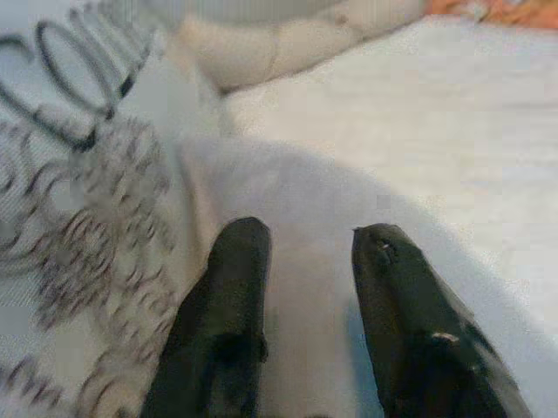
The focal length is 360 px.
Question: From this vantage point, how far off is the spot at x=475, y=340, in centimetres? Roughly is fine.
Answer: approx. 6 cm

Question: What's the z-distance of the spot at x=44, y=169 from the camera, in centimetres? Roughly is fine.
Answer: approx. 12 cm

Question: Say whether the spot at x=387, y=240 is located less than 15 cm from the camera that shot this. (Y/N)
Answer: Y

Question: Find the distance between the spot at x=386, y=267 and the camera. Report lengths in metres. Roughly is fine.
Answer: approx. 0.08 m

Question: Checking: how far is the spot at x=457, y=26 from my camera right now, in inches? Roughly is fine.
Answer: approx. 36 in

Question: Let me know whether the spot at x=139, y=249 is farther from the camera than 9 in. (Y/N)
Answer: N

